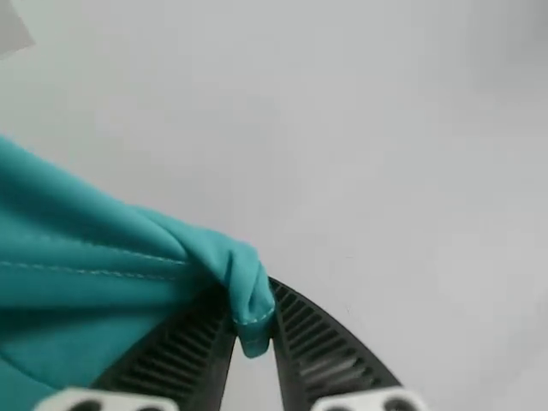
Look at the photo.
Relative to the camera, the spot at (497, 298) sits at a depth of 42 cm.
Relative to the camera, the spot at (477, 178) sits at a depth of 41 cm.
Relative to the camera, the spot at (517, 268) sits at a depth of 42 cm.
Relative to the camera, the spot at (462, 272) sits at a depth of 40 cm.
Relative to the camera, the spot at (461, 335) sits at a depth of 40 cm.
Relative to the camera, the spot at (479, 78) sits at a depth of 41 cm.
